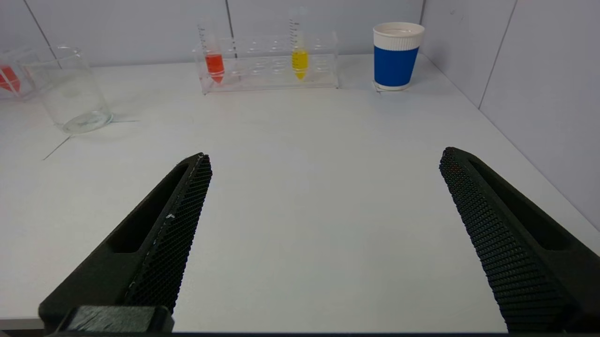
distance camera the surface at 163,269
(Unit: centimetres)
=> Around 8.2 centimetres
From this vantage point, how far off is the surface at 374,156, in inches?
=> Around 14.2 inches
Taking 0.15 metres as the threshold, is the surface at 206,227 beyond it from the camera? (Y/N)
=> Y
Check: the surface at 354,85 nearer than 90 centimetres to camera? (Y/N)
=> Y
